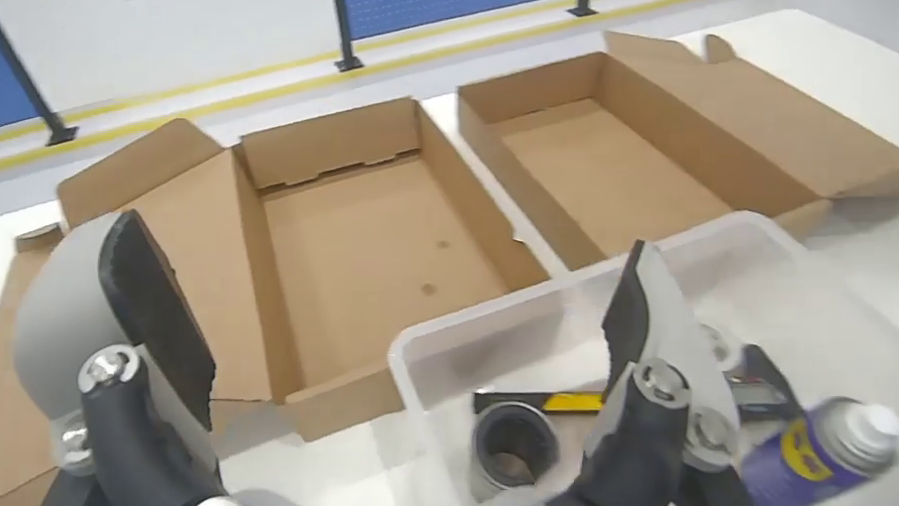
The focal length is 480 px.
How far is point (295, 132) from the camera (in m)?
0.533
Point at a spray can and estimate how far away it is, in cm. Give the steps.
Pixel: (842, 442)
Edges: (803, 414), (842, 491)
Span in the image = √((842 − 803)² + (491 − 414)²) = 86 px
True span ≈ 4.3 cm
Distance from the camera = focal length × true span ÷ span in the image = 480 × 4.3 ÷ 86 = 24.0 cm
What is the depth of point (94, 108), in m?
2.348
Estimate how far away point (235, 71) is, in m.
2.484
